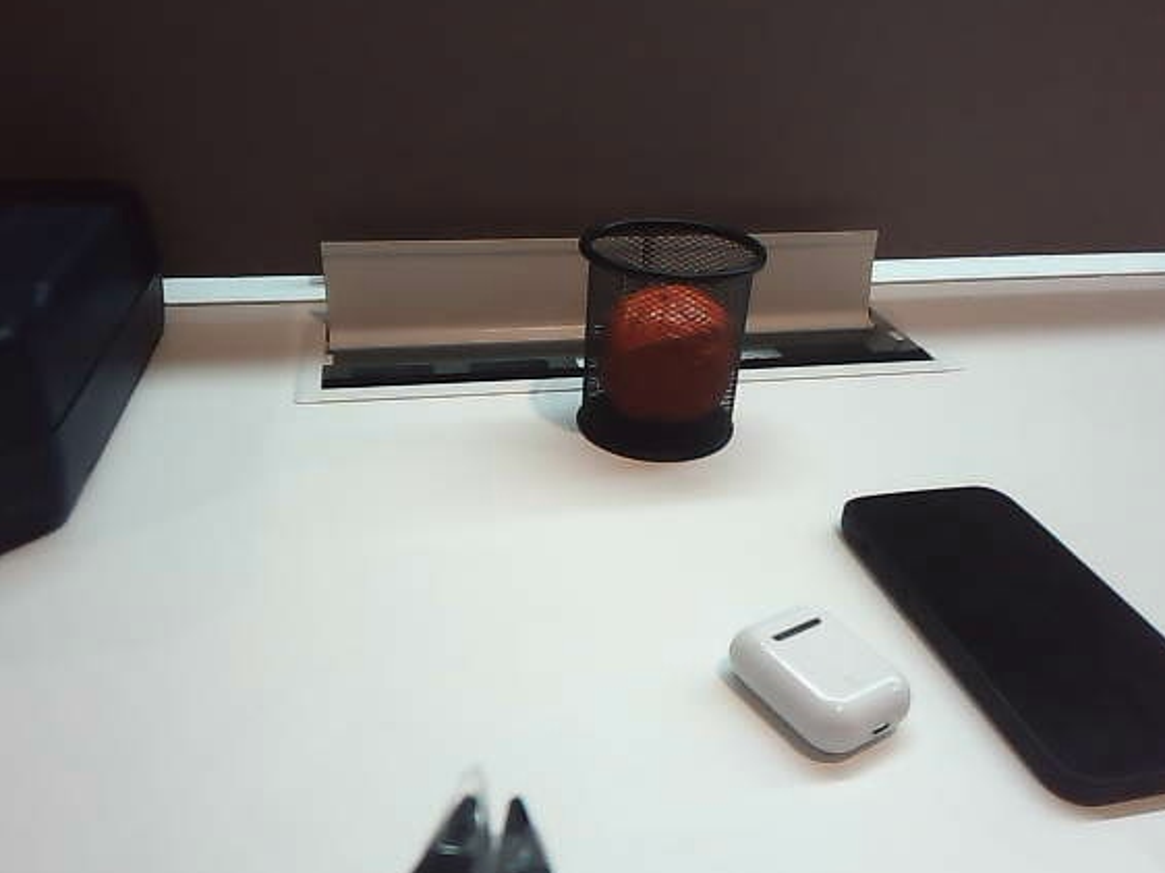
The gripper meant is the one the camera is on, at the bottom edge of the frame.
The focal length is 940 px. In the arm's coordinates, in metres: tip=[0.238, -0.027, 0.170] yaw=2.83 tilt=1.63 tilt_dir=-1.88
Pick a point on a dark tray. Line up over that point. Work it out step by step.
Dark tray: at (3, 355)
Where the gripper would land: below the picture
Offset right in the picture ≈ -0.210 m
Offset up in the picture ≈ 0.264 m
Picture right, in the arm's axes = (cos(yaw), sin(yaw)) = (cos(2.83), sin(2.83)) = (-0.952, 0.307)
Picture up, in the arm's axes = (-sin(yaw), cos(yaw)) = (-0.307, -0.952)
Move = offset right × picture right + offset up × picture up = -0.210 × (-0.952, 0.307) + 0.264 × (-0.307, -0.952) = (0.119, -0.316) m
New position = tip + move = (0.238, -0.027) + (0.119, -0.316) = (0.357, -0.343) m
Distance to move = √(0.119² + (-0.316)²) = 0.338 m
Lined up to begin with (within 0.02 m)? 0.338 ≥ 0.02, so no
